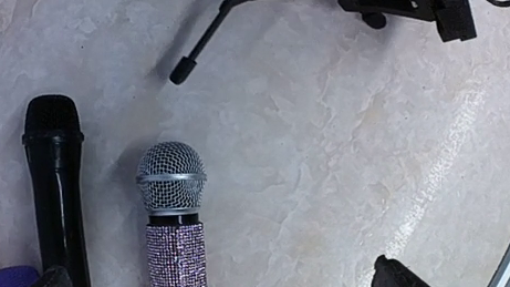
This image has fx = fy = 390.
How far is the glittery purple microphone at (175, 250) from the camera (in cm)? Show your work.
Physical size ≈ 3.9 cm
Edges: (147, 251), (205, 249)
Size in the image = √((205 − 147)² + (251 − 249)²) = 58 px
Distance = focal length × physical size ÷ size in the image = 390 × 3.9 ÷ 58 = 26.2 cm
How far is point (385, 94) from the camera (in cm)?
31.2
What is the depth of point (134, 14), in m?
0.343
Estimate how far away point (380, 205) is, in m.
0.287
